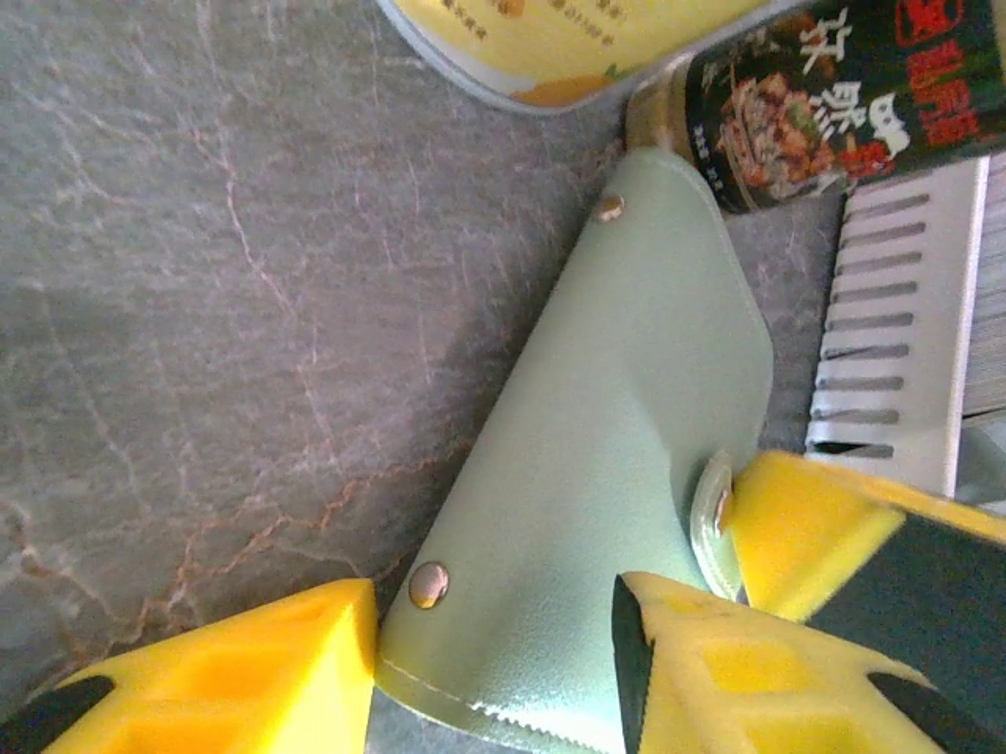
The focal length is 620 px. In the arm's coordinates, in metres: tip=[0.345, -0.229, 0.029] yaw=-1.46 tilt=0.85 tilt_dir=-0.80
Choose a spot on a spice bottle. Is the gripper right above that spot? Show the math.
Spice bottle: at (840, 95)
Spot straight below the gripper: (502, 607)
Offset right in the image ≈ 0.051 m
Offset up in the image ≈ 0.082 m
Image right, in the arm's axes = (cos(yaw), sin(yaw)) = (cos(-1.46), sin(-1.46)) = (0.111, -0.994)
Image up, in the arm's axes = (-sin(yaw), cos(yaw)) = (0.994, 0.111)
Move = offset right × image right + offset up × image up = 0.051 × (0.111, -0.994) + 0.082 × (0.994, 0.111) = (0.087, -0.042) m
Goal = tip + move = (0.345, -0.229) + (0.087, -0.042) = (0.432, -0.271) m
Distance to move = √(0.087² + (-0.042)²) = 0.097 m
Lined up (within 0.02 m)? 0.097 ≥ 0.02, so no
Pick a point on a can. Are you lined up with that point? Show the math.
Can: at (528, 55)
Spot straight below the gripper: (502, 607)
Offset right in the image ≈ 0.008 m
Offset up in the image ≈ 0.088 m
Image right, in the arm's axes = (cos(yaw), sin(yaw)) = (cos(-1.46), sin(-1.46)) = (0.111, -0.994)
Image up, in the arm's axes = (-sin(yaw), cos(yaw)) = (0.994, 0.111)
Move = offset right × image right + offset up × image up = 0.008 × (0.111, -0.994) + 0.088 × (0.994, 0.111) = (0.088, 0.002) m
Goal = tip + move = (0.345, -0.229) + (0.088, 0.002) = (0.433, -0.227) m
Distance to move = √(0.088² + 0.002²) = 0.088 m
Lined up (within 0.02 m)? 0.088 ≥ 0.02, so no
